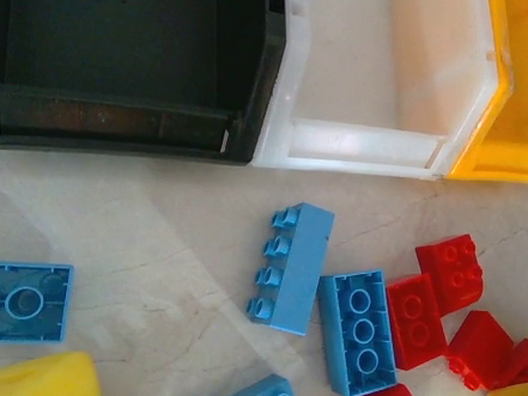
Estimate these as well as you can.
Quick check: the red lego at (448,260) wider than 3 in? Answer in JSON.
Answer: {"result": false}
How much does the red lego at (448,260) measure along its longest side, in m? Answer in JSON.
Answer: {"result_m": 0.045}
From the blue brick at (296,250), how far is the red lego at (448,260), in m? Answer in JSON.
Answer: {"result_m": 0.103}
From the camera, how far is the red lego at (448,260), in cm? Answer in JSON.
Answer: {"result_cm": 28.5}
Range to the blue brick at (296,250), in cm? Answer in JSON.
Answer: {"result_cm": 23.3}
